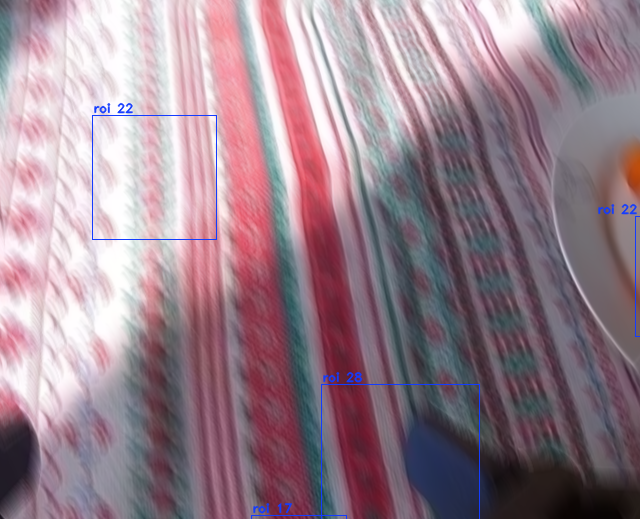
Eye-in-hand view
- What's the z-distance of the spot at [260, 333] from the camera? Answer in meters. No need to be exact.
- About 0.24 meters.
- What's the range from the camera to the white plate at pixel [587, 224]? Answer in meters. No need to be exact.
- About 0.26 meters.
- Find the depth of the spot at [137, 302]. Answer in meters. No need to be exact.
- About 0.23 meters.
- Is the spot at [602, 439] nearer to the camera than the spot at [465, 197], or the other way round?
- The spot at [602, 439].
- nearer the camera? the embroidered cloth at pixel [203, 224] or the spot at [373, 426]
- The spot at [373, 426].
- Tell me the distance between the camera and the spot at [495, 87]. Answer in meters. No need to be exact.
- About 0.31 meters.
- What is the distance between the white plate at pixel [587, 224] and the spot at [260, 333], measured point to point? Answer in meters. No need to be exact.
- About 0.15 meters.
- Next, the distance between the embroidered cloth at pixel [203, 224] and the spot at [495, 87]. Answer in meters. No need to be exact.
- About 0.17 meters.
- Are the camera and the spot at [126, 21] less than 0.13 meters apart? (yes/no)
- No.
